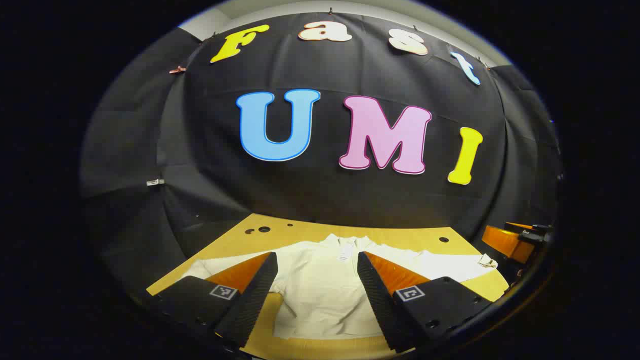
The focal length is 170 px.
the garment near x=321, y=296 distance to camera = 11.9 inches
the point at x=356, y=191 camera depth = 24.7 inches
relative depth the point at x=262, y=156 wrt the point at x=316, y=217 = -4.4 inches
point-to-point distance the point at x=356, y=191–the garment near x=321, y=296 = 17.6 inches
